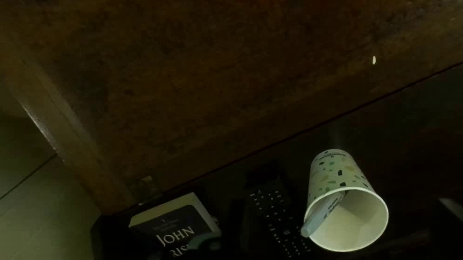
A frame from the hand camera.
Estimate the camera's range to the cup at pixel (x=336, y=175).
37.2 centimeters
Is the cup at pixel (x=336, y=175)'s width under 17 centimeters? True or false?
true
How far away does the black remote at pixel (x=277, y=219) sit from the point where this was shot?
47.1 centimeters
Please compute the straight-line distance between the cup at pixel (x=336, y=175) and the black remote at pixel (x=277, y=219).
13.3 centimeters
